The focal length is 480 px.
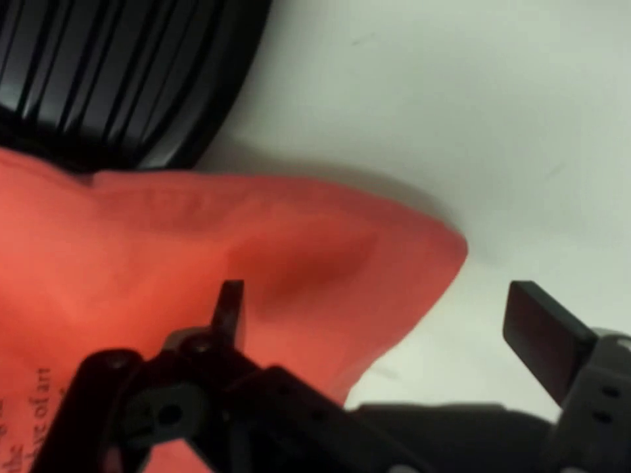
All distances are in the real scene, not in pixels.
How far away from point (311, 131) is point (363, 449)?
130 millimetres

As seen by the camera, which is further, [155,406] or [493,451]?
[155,406]

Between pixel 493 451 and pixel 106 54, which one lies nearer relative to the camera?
pixel 493 451

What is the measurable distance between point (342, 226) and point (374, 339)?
47mm

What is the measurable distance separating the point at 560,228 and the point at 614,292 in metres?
0.034

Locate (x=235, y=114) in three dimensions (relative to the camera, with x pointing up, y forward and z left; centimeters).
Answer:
(4.7, 18.2, 3.1)

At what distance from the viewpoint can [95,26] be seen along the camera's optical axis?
17.1 centimetres

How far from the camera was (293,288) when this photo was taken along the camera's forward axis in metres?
0.173

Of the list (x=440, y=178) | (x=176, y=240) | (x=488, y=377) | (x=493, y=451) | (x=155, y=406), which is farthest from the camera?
(x=488, y=377)

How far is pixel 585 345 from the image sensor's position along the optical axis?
0.417ft

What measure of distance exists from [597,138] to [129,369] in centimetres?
17.3

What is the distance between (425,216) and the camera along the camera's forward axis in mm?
182

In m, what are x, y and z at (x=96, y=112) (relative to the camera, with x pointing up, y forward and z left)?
(0.047, 0.178, 0.083)

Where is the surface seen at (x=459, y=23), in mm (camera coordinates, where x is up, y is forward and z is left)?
(74, 171, -49)

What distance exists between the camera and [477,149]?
18.3 centimetres

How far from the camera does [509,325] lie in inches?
6.38

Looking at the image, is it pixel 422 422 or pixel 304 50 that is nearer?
pixel 422 422

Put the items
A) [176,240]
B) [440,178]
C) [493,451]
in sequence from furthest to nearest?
1. [440,178]
2. [176,240]
3. [493,451]

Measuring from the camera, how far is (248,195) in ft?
0.540

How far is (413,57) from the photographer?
6.88 inches

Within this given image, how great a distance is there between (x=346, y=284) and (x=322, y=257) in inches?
0.55

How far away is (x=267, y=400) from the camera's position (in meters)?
0.089

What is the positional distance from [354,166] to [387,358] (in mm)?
85
